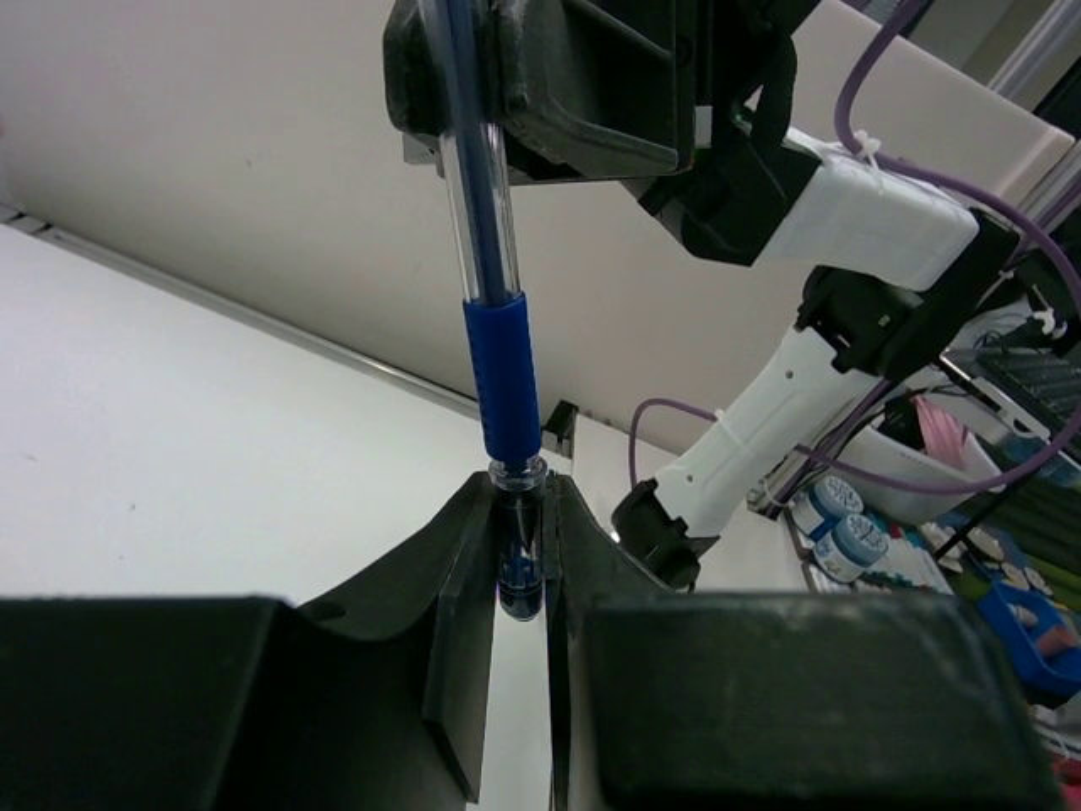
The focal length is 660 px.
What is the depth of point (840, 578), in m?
0.857
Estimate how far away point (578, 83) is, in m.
0.119
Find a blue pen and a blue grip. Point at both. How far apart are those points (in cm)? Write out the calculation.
Blue pen: at (470, 142), depth ≈ 9.5 cm
Blue grip: at (497, 330), depth ≈ 10.7 cm
Gap across the image ≈ 2.6 cm
Depth gap = 10.7 - 9.5 = 1.2 cm
Straight-line distance = √(gap across the image² + depth gap²) = √(2.6² + 1.2²) = 2.9 cm
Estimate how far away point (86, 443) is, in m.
0.568
